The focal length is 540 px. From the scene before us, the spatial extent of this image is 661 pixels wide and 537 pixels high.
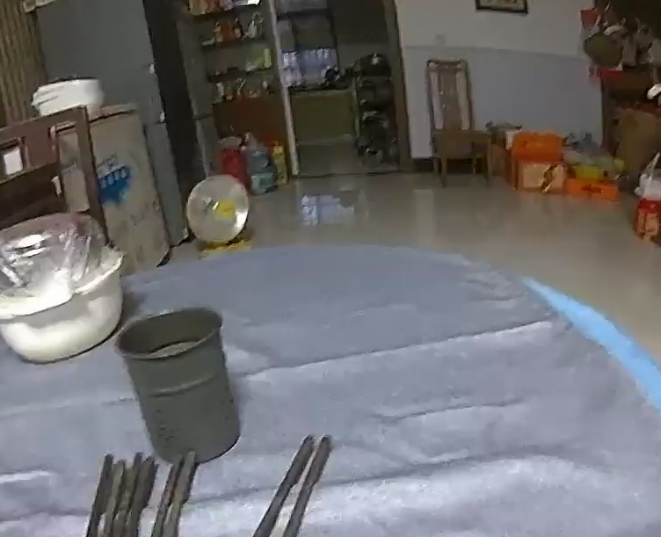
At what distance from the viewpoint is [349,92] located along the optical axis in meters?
4.95

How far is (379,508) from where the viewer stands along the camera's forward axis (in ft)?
1.05

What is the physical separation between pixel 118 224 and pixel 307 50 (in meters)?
3.21

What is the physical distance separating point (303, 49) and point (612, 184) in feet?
9.30

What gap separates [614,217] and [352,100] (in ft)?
8.59

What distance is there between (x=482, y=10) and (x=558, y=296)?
4.40 metres

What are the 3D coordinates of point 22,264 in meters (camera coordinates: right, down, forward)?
(-0.324, -0.022, 0.513)

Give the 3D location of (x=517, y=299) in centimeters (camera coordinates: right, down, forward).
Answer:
(22.2, 2.6, 61.7)

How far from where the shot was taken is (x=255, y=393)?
0.46 m

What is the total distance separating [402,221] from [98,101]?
185.6cm

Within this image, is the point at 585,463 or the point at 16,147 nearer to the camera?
the point at 585,463

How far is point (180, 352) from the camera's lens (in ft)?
1.15

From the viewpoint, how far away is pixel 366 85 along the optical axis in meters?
4.86

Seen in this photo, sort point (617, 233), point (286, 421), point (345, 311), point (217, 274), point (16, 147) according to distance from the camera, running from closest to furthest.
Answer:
point (286, 421) → point (345, 311) → point (217, 274) → point (16, 147) → point (617, 233)

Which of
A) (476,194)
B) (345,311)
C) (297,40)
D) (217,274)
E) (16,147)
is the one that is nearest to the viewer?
(345,311)

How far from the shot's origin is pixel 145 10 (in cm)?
264.5

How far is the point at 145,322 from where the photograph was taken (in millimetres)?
402

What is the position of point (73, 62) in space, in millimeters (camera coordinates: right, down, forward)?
(-1350, -1266, 2673)

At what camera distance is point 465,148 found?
442.9 cm

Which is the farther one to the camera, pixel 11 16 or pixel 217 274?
pixel 11 16

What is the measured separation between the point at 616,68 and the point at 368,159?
8.435ft

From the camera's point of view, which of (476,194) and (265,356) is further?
(476,194)

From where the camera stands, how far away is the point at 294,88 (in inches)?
192.85
